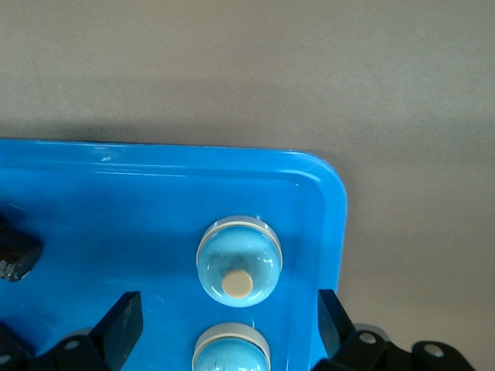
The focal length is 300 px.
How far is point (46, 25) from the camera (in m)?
0.196
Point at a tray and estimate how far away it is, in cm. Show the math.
Pixel: (121, 214)
Endpoints: (42, 254), (339, 264)
Span in the image = √((339 − 42)² + (264 − 254)²) = 297 px
Real span ≈ 22.6 cm
Distance from the camera = focal length × real span ÷ span in the image = 300 × 22.6 ÷ 297 = 22.8 cm
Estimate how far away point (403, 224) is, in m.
0.223
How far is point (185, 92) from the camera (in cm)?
20.4
